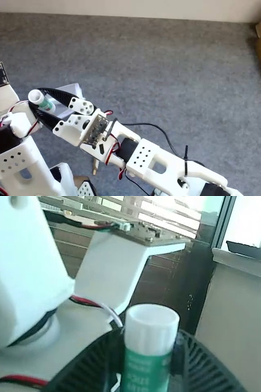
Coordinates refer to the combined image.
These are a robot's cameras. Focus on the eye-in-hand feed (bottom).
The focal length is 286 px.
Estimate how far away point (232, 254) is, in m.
0.628
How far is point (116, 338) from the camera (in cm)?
11.6
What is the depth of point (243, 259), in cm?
60.0
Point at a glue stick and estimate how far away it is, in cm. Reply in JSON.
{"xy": [146, 374], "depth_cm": 11.2}
